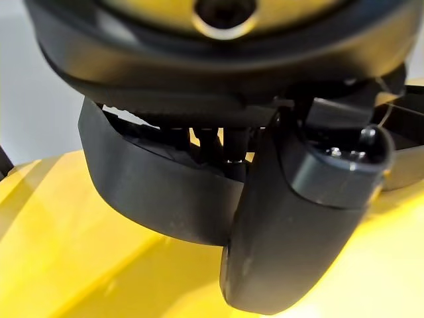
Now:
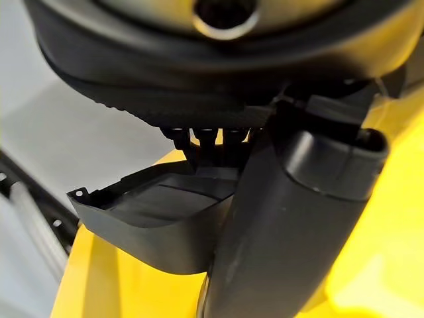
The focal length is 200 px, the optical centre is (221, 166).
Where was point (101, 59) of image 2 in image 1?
on the gripper
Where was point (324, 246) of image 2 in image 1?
on the gripper
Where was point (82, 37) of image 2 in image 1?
on the gripper
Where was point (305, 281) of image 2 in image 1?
on the gripper
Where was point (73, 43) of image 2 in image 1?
on the gripper
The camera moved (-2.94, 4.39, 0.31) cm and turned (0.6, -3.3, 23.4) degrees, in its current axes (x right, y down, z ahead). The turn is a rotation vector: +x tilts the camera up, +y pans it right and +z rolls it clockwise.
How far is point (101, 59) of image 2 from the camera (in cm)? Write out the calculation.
In image 1: it moves with the camera, so can't triangulate
Depth: about 4.7 cm
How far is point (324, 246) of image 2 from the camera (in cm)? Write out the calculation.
In image 1: it moves with the camera, so can't triangulate
Depth: about 5.7 cm
